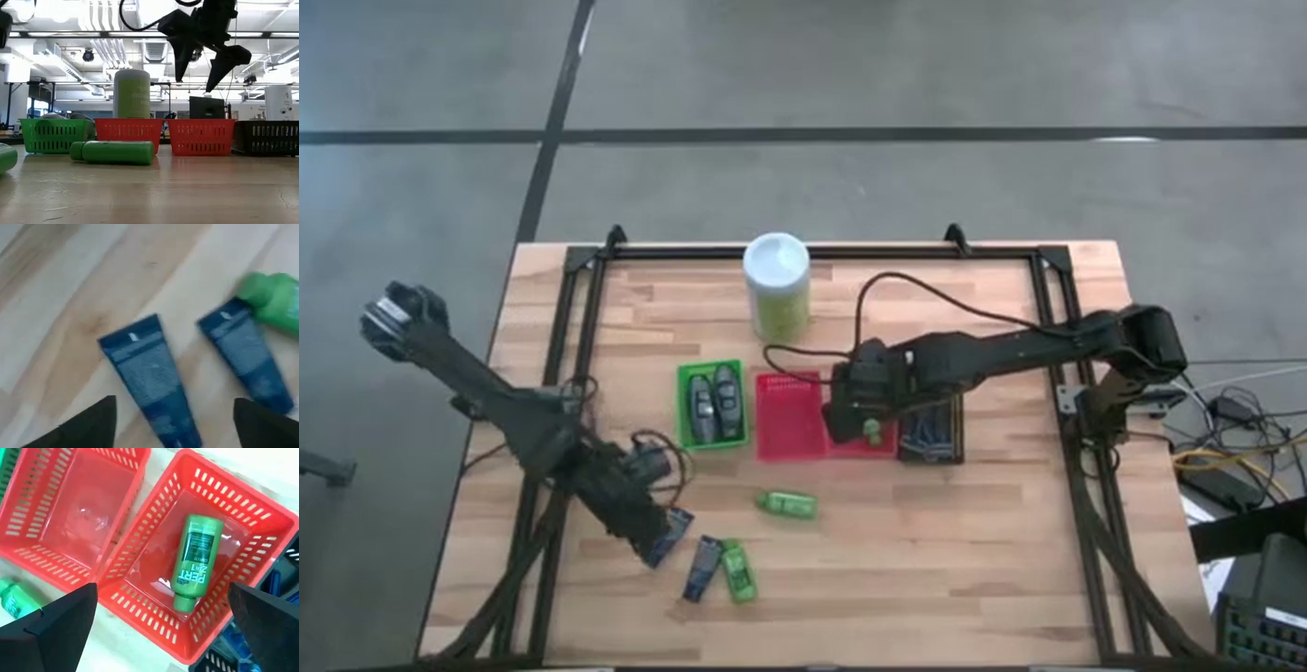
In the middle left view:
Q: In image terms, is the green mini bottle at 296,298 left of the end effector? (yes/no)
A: No.
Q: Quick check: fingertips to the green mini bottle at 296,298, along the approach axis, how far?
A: Approximately 9.3 cm.
